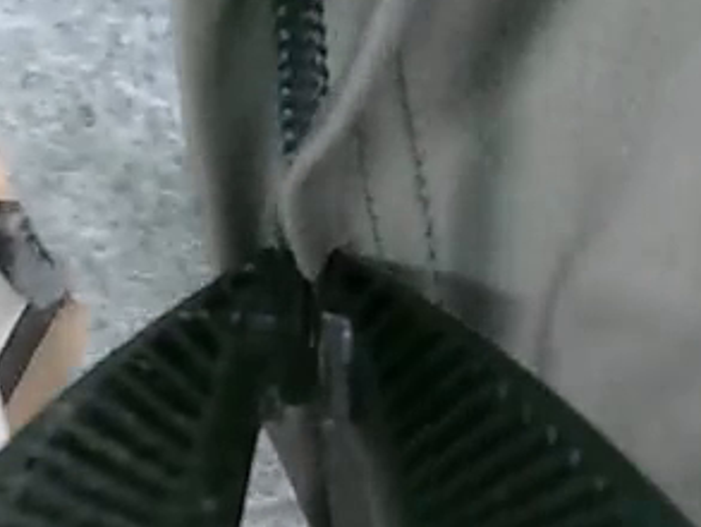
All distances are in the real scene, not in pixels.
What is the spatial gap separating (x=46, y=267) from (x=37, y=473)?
54 mm

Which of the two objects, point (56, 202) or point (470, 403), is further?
point (56, 202)

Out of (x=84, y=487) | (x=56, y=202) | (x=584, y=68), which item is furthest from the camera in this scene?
(x=56, y=202)

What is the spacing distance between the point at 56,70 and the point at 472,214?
5.4 cm

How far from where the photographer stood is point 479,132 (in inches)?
4.88

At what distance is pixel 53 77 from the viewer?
133 mm

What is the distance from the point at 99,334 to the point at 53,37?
0.142 feet

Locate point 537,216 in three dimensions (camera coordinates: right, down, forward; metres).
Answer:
(0.022, -0.006, 0.128)

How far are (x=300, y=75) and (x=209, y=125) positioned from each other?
0.012 metres

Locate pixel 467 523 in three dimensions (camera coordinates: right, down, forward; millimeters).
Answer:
(10, 22, 94)

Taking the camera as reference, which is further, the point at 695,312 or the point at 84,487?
the point at 695,312

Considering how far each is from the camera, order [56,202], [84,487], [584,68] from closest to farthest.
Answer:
[84,487] < [584,68] < [56,202]

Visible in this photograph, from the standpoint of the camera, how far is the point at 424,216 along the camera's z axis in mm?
130

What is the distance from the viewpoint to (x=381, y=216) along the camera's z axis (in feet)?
0.427

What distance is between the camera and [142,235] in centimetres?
14.4

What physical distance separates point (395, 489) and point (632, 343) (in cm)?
4.7

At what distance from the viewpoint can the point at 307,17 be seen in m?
0.118

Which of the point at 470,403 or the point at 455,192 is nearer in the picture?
the point at 470,403

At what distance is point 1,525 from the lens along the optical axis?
9.2 cm

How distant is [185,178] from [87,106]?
15 mm

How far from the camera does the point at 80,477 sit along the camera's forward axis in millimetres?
98

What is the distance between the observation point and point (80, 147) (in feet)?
0.453

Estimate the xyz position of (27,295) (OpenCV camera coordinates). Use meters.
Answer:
(-0.043, 0.004, 0.149)
